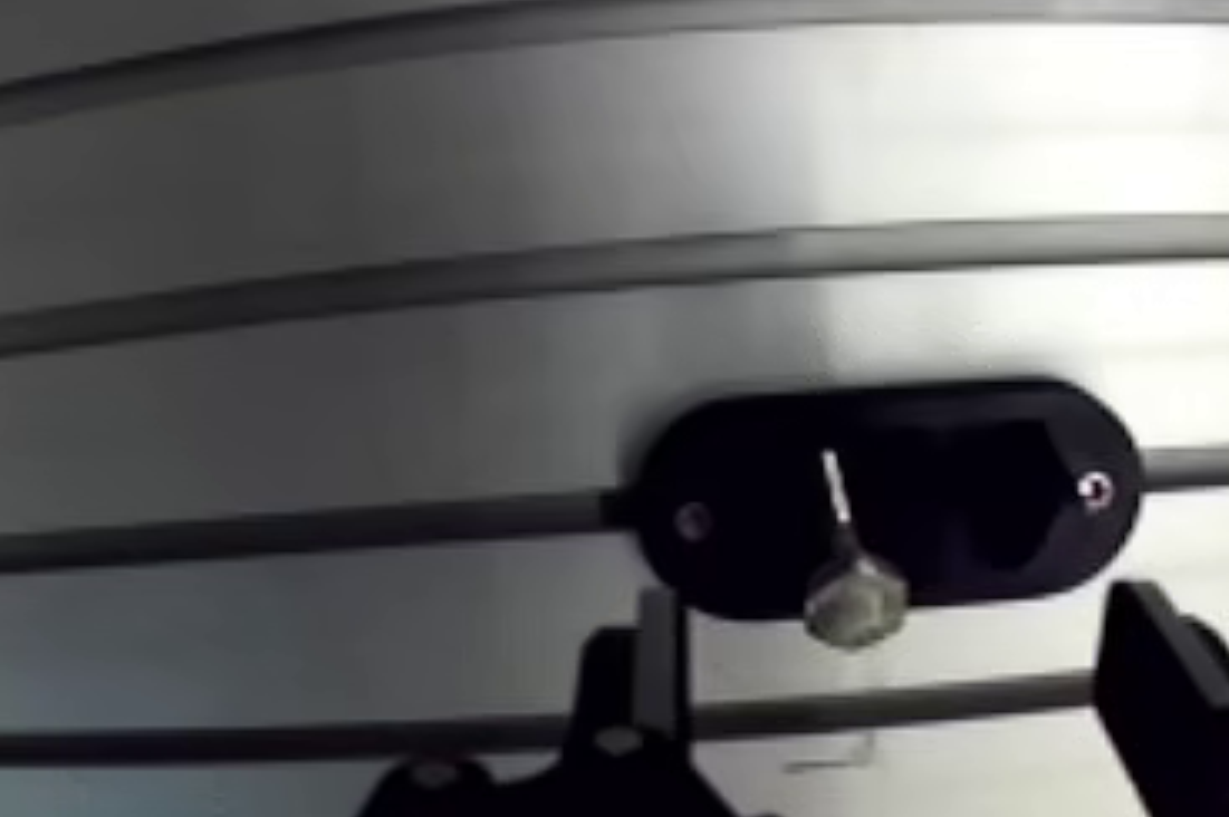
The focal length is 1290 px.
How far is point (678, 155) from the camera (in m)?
0.244
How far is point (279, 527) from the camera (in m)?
0.273
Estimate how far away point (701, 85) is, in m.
0.240
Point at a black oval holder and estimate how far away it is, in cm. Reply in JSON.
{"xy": [1006, 497], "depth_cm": 25.0}
